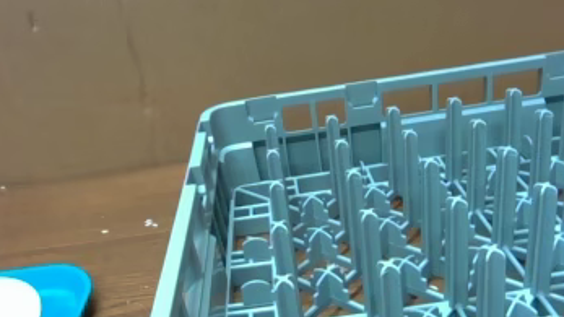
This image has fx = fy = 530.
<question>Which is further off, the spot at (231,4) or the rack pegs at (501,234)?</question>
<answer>The spot at (231,4)</answer>
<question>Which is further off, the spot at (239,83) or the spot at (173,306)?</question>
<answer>The spot at (239,83)</answer>
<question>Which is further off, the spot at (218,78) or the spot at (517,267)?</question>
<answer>The spot at (218,78)</answer>
